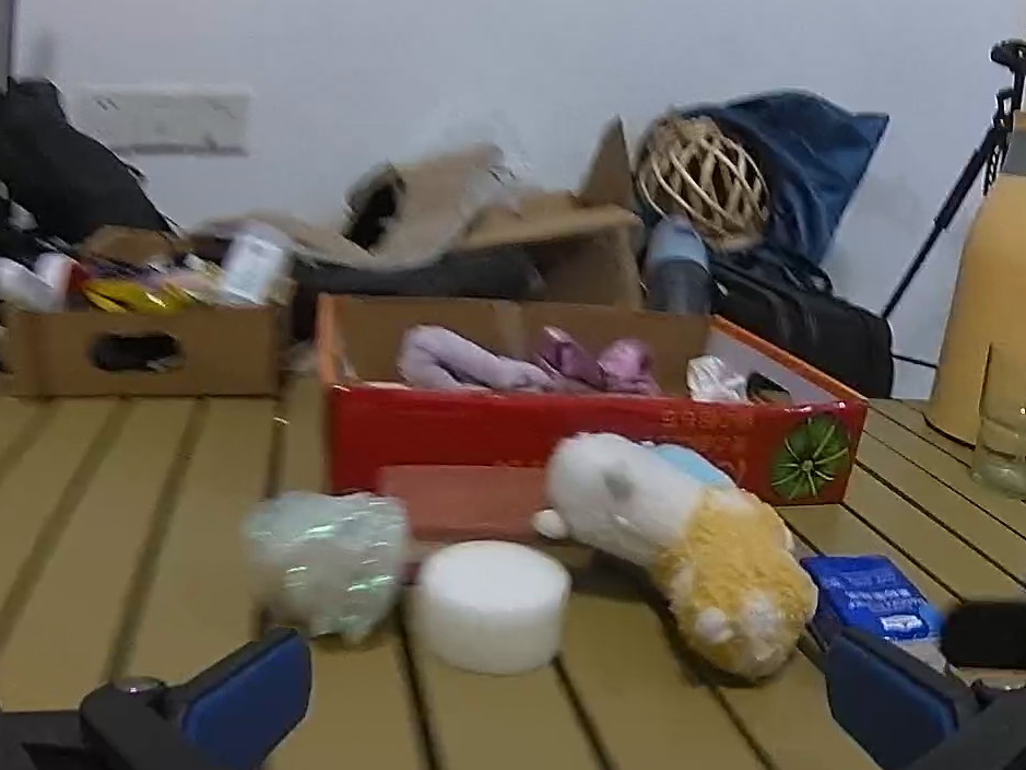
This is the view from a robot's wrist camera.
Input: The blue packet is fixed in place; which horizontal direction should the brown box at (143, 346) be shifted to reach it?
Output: right
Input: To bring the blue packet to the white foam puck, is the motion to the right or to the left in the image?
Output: left
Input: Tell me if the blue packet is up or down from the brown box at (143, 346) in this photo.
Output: down
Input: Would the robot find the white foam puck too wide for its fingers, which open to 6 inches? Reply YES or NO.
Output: NO
